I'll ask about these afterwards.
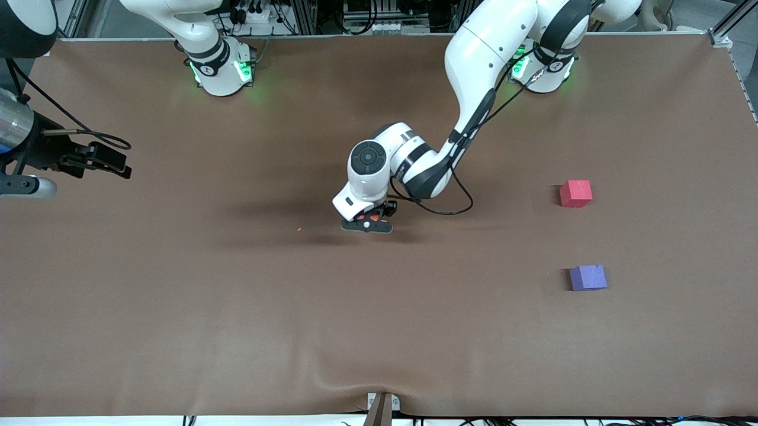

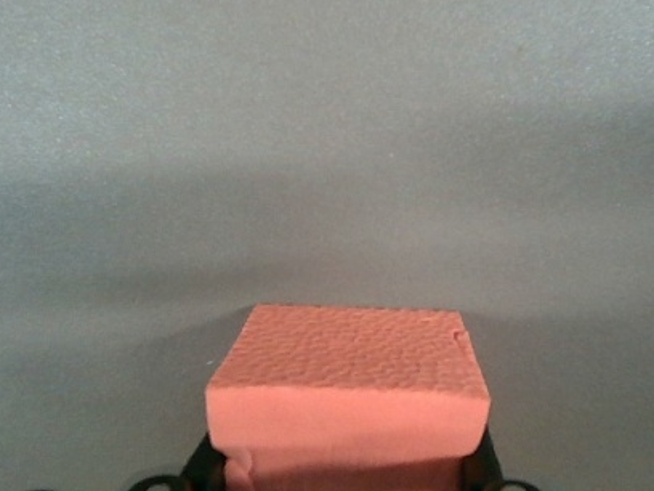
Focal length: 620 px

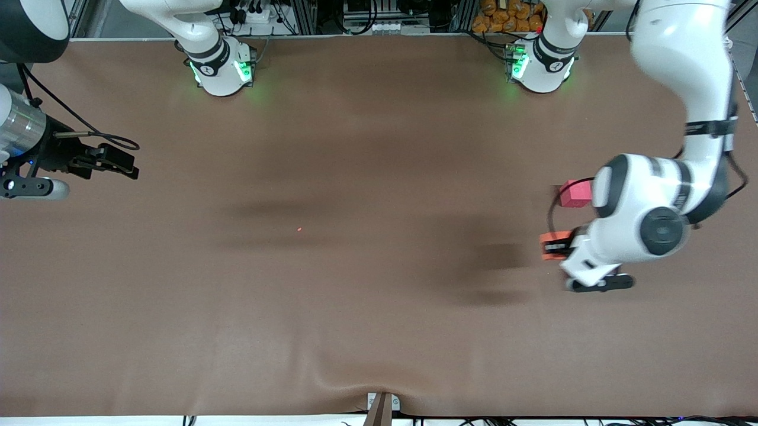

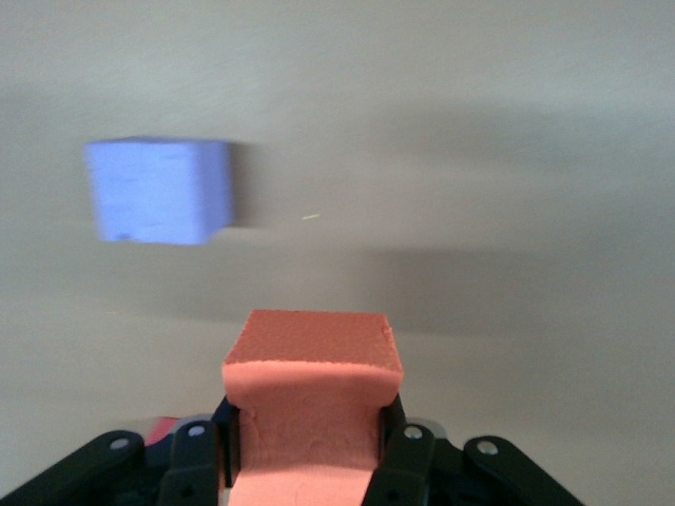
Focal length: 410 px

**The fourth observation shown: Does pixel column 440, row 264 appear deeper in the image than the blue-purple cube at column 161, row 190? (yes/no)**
Yes.

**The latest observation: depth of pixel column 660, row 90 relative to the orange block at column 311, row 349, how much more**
11.5 cm.

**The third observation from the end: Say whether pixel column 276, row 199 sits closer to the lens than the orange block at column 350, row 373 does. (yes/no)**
No.

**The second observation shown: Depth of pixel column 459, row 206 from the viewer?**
16.8 cm.

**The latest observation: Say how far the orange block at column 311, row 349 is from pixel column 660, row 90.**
27.5 cm.

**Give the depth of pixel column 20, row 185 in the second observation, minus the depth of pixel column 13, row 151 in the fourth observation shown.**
-10.8 cm.

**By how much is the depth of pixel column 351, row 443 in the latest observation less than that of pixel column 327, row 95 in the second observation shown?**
3.5 cm.

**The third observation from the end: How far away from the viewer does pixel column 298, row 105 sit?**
16.6 cm.

